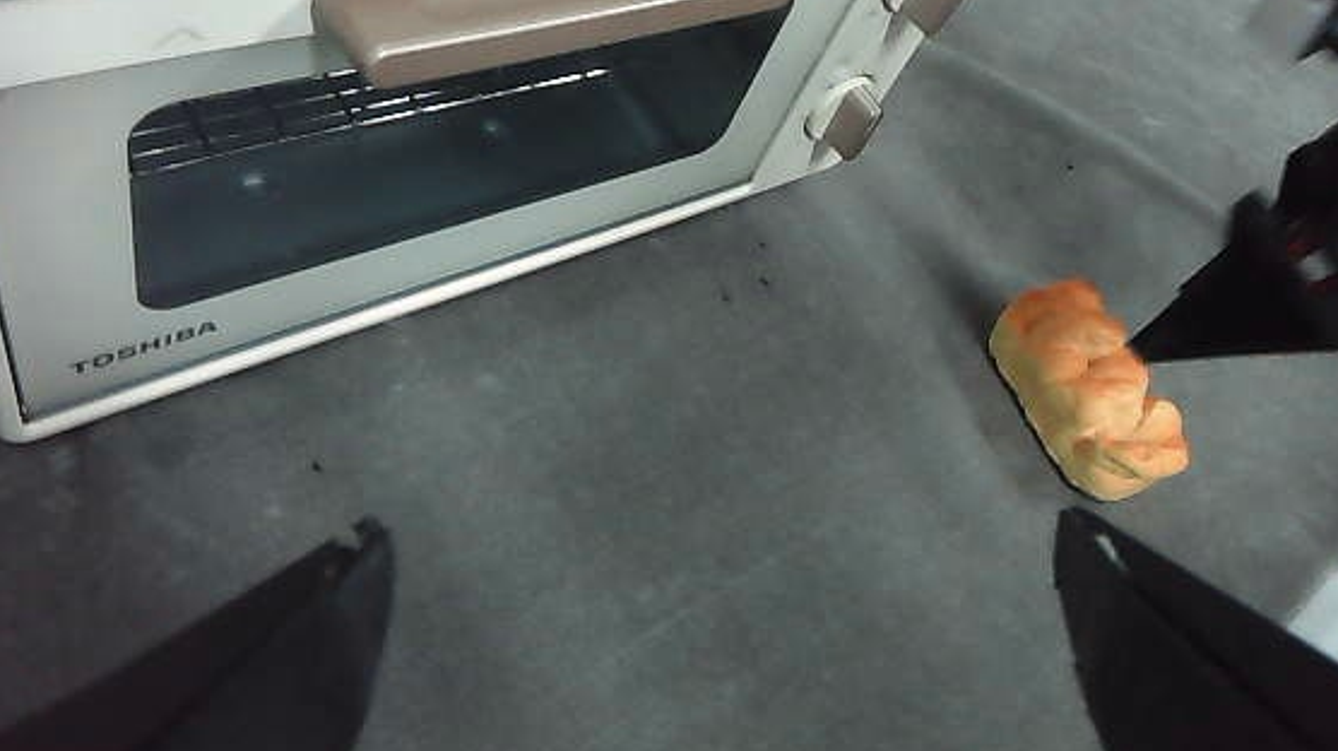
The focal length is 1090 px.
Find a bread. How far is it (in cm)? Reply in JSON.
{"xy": [1091, 388], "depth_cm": 48.9}
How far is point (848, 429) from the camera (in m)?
0.478
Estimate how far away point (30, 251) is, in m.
0.269
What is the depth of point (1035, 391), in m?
0.506
